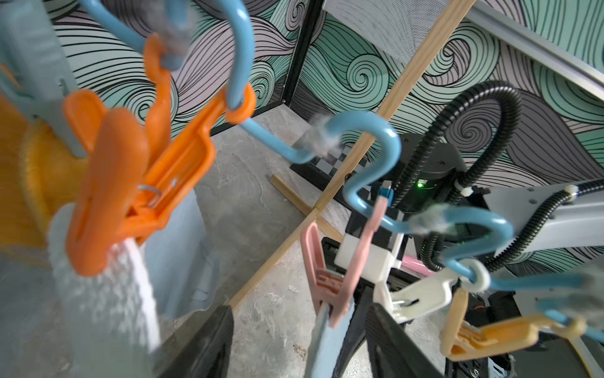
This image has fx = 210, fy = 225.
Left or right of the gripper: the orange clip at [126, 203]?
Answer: left
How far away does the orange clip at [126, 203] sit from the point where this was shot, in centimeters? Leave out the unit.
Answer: 5.9
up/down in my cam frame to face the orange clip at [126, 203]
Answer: up
